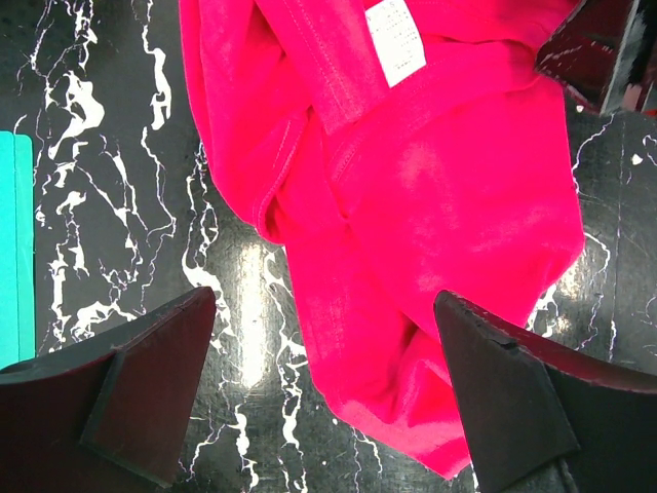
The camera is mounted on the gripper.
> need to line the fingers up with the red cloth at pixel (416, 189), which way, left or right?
Right
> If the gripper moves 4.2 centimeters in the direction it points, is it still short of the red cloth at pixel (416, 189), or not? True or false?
True
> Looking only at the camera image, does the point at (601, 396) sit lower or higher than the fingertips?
Lower
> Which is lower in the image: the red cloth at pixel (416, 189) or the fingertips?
The fingertips
